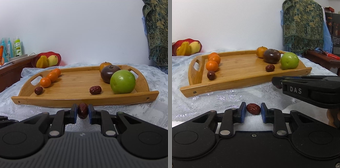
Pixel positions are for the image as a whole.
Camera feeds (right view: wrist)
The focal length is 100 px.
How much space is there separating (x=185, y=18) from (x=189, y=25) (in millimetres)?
78

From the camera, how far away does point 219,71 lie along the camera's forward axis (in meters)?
0.264

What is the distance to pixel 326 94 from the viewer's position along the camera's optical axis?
0.070 m

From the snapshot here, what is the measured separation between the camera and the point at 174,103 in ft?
0.495

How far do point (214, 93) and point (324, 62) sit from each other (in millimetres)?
769

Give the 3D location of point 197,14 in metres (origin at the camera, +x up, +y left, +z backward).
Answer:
(0.503, 0.425, -0.471)

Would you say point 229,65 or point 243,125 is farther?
point 229,65

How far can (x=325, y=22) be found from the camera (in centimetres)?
76.1

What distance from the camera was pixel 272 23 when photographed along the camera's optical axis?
0.720 metres

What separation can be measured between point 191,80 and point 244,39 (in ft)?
2.105

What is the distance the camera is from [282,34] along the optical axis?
0.803 metres

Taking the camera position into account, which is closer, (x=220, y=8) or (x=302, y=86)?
(x=302, y=86)

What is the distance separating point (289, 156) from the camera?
3.9 cm

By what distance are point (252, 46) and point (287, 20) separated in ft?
1.351

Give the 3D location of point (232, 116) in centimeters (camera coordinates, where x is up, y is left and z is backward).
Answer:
(-3.1, 2.3, -8.7)

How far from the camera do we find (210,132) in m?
0.057

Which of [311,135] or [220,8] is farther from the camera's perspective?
[220,8]
